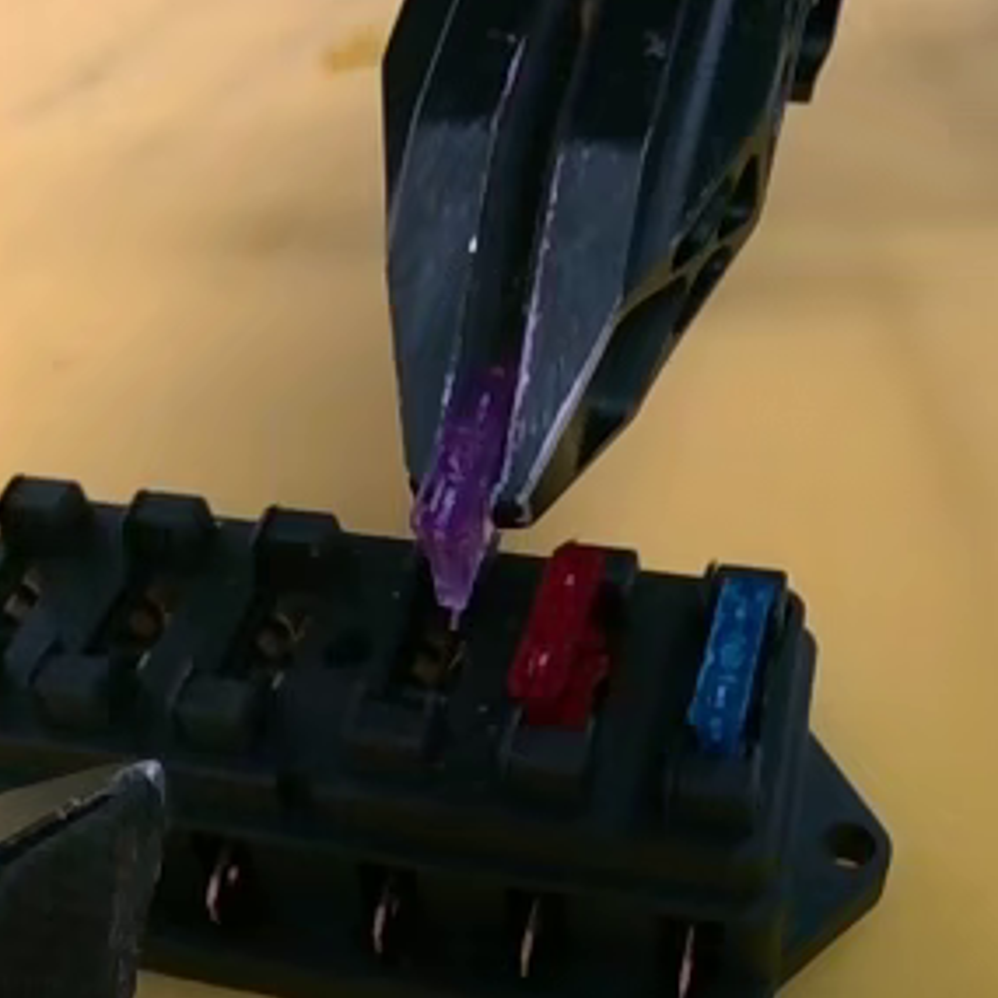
[request] How long is the red fuse at (572, 628), in cm? A rough figure will do. Number only.
[reply] 2
[request] What is the distance between the camera and the black fuse box, in cm? A rough figure will do. Number only.
[reply] 13
[request] please estimate depth for the blue fuse at (740, 656)
Give it in cm. A rough figure will do. Number only.
[reply] 13
[request] please estimate depth for the red fuse at (572, 628)
Give it in cm. A rough figure will do. Number only.
[reply] 13
